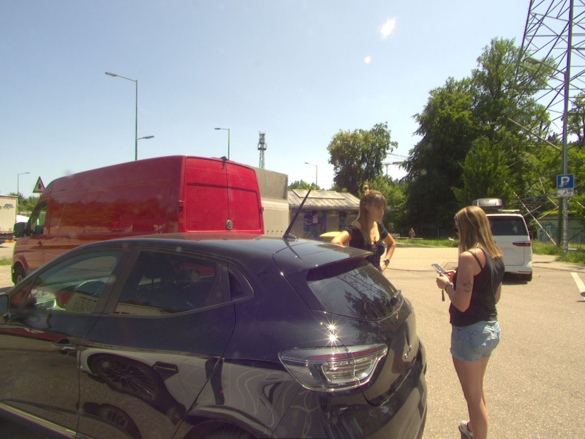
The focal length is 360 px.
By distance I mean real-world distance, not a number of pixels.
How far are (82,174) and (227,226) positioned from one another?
3.27m

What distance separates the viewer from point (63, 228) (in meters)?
6.80

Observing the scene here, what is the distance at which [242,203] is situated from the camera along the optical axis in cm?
579

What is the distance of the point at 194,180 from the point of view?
5064 mm

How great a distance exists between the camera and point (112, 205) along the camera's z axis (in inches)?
229

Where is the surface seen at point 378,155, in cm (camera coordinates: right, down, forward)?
(1508, -1074, 6330)

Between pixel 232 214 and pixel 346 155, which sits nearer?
pixel 232 214

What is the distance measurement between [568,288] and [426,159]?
4242cm

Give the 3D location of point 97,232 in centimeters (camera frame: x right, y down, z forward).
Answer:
(-330, 22, 604)

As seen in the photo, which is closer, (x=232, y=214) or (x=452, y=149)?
(x=232, y=214)

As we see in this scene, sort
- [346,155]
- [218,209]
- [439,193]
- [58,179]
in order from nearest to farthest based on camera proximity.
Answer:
1. [218,209]
2. [58,179]
3. [439,193]
4. [346,155]

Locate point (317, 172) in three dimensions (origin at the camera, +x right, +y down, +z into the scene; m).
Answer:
(4.28, -7.96, 63.27)

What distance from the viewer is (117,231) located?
5642 millimetres

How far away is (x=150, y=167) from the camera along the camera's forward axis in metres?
5.34

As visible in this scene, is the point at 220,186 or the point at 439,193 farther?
the point at 439,193

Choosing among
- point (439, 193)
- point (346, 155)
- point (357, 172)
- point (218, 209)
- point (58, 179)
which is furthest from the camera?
point (357, 172)

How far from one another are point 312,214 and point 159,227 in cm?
2484

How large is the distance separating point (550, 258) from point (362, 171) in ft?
155

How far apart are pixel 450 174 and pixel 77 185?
204 feet

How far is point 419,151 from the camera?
52.8m

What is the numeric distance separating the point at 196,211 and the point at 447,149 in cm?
5403

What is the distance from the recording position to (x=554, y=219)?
120 feet

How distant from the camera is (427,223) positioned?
5429 cm
